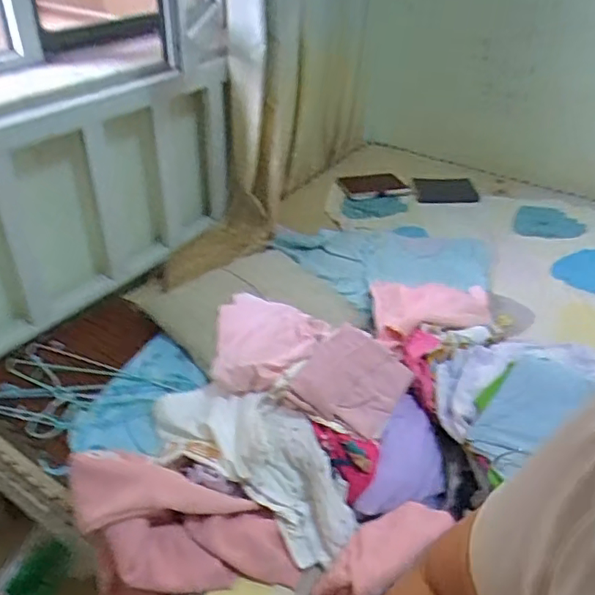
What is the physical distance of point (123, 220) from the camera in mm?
1451

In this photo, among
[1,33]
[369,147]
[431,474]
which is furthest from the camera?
[369,147]

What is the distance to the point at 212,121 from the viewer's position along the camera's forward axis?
1.460 meters

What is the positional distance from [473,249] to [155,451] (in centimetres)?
107.1

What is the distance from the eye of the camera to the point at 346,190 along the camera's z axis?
2.040 metres

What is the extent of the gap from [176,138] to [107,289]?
1.349 ft

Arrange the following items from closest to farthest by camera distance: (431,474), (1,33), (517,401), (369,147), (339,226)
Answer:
(517,401) < (431,474) < (1,33) < (339,226) < (369,147)

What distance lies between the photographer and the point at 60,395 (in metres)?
1.179

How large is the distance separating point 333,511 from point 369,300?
682 mm

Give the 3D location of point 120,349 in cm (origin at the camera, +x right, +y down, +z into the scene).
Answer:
(-42.7, 12.5, 140.6)

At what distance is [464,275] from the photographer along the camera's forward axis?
5.209 feet

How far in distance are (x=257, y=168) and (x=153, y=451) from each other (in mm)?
875

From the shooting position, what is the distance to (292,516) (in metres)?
0.935

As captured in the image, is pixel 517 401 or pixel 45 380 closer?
pixel 517 401

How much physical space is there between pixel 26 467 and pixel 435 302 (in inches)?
39.62

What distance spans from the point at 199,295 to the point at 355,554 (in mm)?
676

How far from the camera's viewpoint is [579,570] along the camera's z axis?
0.217 metres

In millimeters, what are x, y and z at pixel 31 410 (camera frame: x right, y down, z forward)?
(-516, 220, 1130)

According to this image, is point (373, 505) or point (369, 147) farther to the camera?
point (369, 147)

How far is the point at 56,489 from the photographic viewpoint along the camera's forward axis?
101.9 cm

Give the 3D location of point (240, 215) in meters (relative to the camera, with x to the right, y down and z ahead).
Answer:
(-0.153, -0.221, 1.566)

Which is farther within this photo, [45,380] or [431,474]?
[45,380]

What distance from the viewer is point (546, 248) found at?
5.752 feet
